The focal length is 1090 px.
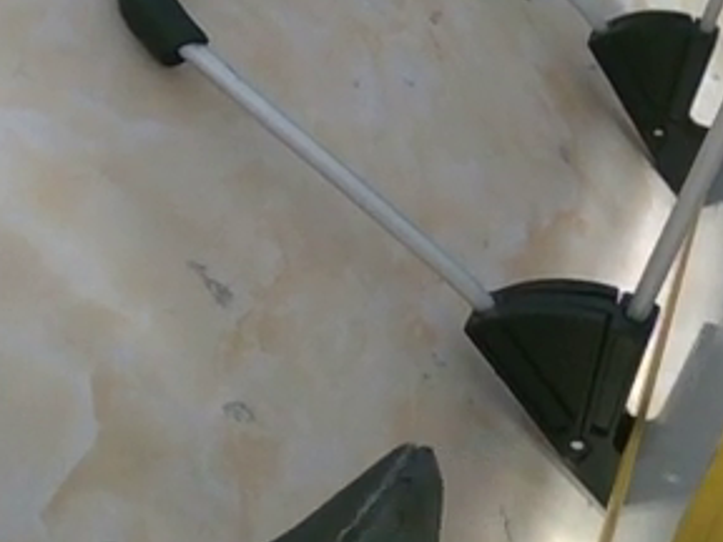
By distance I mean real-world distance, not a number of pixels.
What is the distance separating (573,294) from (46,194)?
0.104 metres

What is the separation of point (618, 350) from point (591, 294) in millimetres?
14

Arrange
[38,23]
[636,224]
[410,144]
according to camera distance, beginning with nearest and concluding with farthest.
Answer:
[38,23] → [410,144] → [636,224]

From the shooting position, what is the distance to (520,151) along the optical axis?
316 mm

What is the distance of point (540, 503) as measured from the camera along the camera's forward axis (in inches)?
9.76

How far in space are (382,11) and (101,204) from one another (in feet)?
0.398

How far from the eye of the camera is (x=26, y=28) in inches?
8.45

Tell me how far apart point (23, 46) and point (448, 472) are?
0.114 m

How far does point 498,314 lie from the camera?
0.788 ft

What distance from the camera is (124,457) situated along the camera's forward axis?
0.606 feet

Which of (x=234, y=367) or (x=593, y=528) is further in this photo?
(x=593, y=528)

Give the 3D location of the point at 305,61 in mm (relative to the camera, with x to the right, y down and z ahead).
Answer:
(-12, -49, 267)

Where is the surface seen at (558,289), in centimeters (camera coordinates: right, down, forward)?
(4.3, 0.4, 23.5)

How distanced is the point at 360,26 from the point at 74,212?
0.370ft

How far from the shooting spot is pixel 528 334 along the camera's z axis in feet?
0.784

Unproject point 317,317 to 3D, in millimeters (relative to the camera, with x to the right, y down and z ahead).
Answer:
(-8, 10, 228)

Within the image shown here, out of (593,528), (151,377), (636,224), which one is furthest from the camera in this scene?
(636,224)

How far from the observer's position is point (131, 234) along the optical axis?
0.208 m

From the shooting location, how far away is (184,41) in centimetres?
23.1

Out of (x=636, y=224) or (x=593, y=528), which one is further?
(x=636, y=224)

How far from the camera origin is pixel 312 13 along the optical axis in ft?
0.912

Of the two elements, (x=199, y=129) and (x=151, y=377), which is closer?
(x=151, y=377)

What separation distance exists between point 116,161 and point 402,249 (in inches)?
2.76
